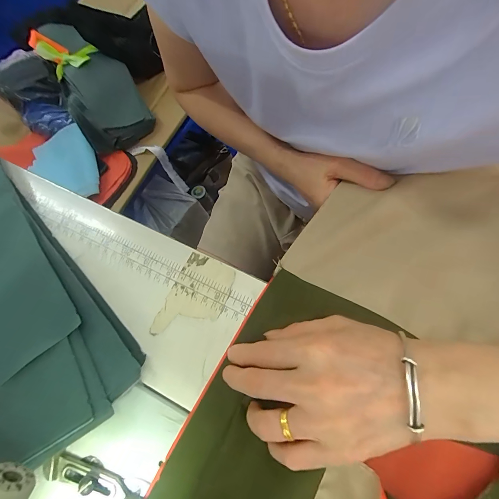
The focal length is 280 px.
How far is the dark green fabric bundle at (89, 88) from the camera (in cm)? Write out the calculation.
Endpoints: (58, 24), (127, 149)
Physical size ~ 29.4 cm
Size in the image = sqrt((127 - 58)**2 + (149 - 24)**2) = 143 px
Depth = focal length * physical size / size in the image = 280 * 29.4 / 143 = 57.6 cm
